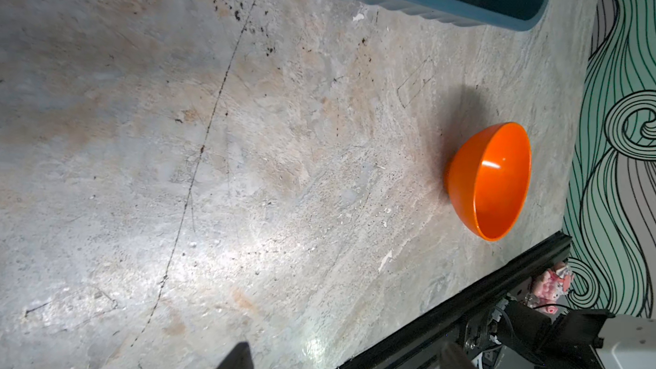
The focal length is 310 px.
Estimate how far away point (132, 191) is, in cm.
17.0
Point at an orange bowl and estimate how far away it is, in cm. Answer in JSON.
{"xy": [484, 211], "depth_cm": 34.9}
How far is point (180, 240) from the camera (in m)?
0.189
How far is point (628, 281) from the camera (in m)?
0.606
